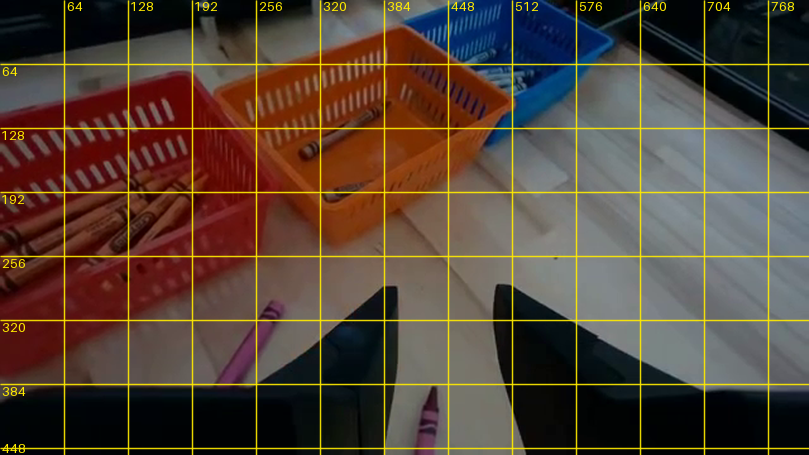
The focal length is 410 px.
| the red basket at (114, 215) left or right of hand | left |
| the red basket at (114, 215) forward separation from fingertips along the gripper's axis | 118 mm |
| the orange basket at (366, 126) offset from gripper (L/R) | left by 43 mm |
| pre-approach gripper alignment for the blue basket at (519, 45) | right by 97 mm, then up by 85 mm |
